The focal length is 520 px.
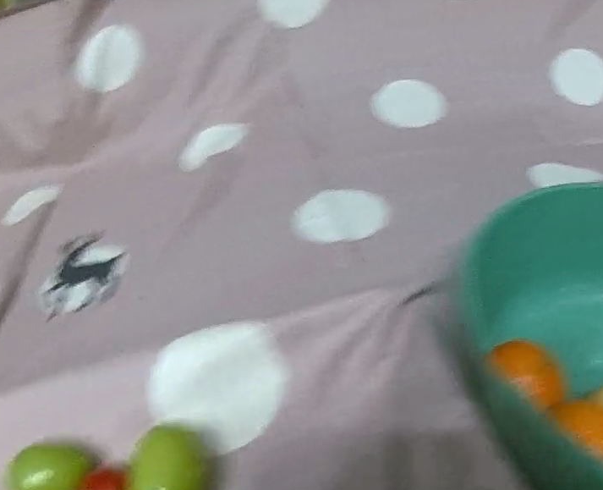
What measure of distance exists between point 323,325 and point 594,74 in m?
0.455

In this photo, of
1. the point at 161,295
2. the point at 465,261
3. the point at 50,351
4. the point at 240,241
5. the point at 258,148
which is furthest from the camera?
the point at 258,148

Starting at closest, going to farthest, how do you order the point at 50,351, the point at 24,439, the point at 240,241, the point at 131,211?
the point at 24,439 → the point at 50,351 → the point at 240,241 → the point at 131,211

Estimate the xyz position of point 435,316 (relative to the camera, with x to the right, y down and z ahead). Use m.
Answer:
(0.067, 0.036, 0.254)

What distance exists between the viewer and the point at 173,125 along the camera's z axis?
53.2 cm

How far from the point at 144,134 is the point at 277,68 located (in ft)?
0.501

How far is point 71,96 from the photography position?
19.94 inches

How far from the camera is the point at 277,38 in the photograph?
535 millimetres

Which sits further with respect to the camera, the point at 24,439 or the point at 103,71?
the point at 103,71

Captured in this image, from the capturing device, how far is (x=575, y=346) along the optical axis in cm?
25.4

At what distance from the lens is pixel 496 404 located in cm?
17.2

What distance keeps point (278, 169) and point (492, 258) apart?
0.829ft

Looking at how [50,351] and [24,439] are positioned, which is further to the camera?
[50,351]

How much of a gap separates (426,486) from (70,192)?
17.62 inches

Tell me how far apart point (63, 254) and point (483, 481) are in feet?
1.182

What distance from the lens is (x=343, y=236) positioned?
367 millimetres

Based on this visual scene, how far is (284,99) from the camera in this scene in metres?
0.526

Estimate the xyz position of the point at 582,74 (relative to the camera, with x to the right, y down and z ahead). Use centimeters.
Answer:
(29.6, -20.8, 50.5)

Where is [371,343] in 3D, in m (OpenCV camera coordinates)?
(0.034, 0.048, 0.251)

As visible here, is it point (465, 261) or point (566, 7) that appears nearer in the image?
point (465, 261)

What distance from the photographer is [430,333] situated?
0.792 ft

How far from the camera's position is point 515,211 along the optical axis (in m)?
0.245

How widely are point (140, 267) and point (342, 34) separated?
33.5 centimetres
